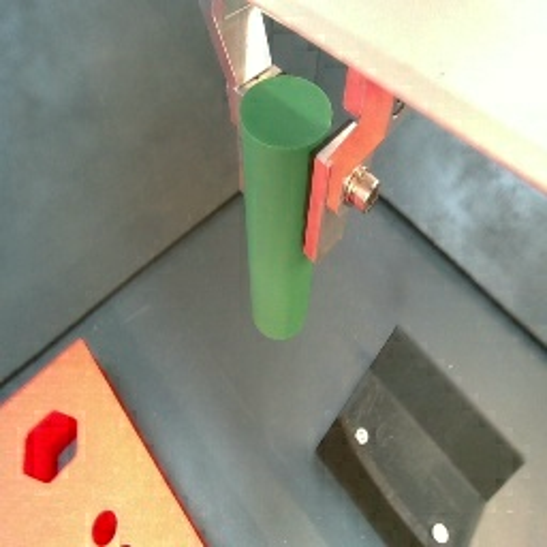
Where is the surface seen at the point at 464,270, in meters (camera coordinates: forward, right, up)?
(0.365, 0.217, 0.005)

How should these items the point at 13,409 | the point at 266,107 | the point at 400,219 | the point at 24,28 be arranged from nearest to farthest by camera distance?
the point at 266,107
the point at 13,409
the point at 24,28
the point at 400,219

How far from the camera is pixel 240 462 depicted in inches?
10.76

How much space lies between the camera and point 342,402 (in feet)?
0.99

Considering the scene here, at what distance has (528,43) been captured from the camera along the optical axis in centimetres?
6.0

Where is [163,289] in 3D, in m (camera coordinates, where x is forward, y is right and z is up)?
(0.335, -0.104, -0.010)

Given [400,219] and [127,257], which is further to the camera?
[400,219]

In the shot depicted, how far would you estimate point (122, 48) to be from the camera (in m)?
0.31

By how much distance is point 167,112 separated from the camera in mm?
334

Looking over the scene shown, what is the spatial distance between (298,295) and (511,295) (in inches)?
11.81

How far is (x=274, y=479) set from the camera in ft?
0.89

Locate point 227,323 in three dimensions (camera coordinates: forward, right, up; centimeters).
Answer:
(32.5, -3.8, -3.5)

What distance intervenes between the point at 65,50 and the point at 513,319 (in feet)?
1.55

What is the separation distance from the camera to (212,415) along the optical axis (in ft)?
0.94

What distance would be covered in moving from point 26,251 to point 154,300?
0.361 ft

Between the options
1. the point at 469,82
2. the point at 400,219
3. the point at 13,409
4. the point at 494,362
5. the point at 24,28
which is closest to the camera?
the point at 469,82

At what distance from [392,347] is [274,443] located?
4.79 inches

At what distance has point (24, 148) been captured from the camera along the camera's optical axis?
10.68 inches

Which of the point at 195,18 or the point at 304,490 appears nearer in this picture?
the point at 304,490

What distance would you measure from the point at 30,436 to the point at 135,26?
274 millimetres

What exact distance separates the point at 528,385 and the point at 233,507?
29.3 centimetres

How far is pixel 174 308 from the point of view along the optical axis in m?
0.33

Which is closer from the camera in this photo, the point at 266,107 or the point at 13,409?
the point at 266,107
